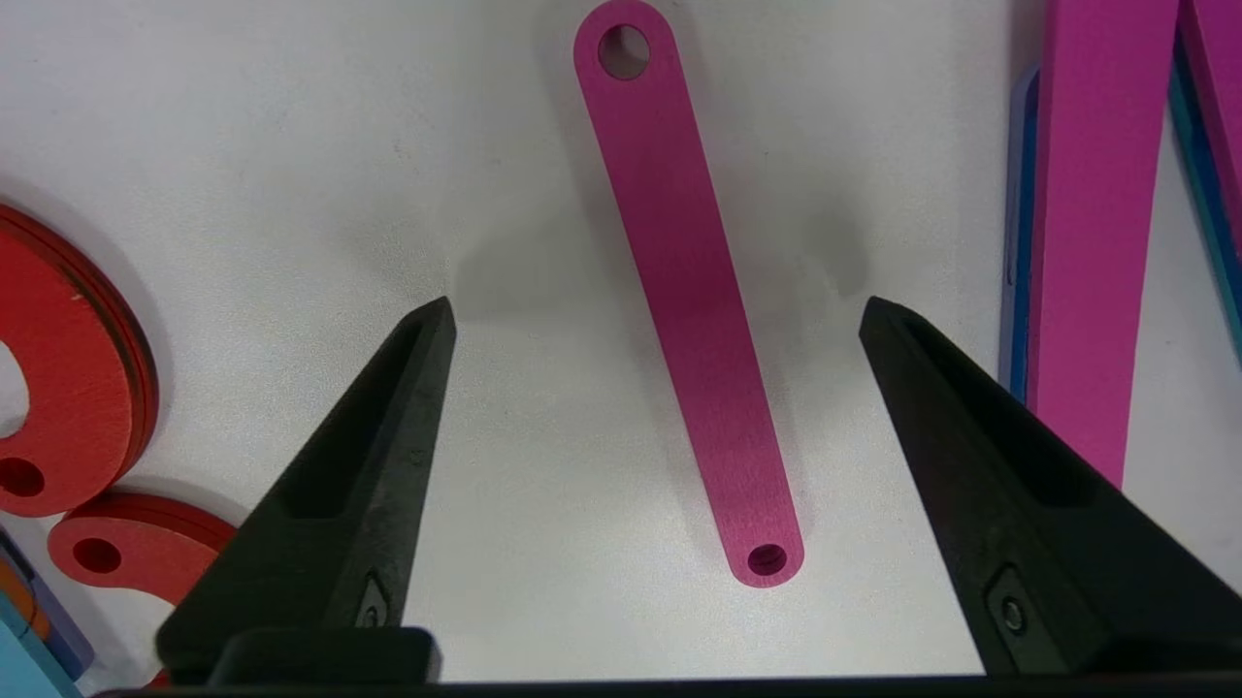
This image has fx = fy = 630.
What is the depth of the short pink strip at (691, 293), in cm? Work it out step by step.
True size ≈ 1.8 cm
Opposite edges: (648, 305), (738, 281)
Size in the image = √((738 - 648)² + (305 - 281)²) = 93 px
Distance from the camera = focal length × true size / size in the image = 630 × 1.8 / 93 = 12.2 cm
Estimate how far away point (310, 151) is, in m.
0.118
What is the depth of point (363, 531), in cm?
7.3
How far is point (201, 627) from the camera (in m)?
0.061
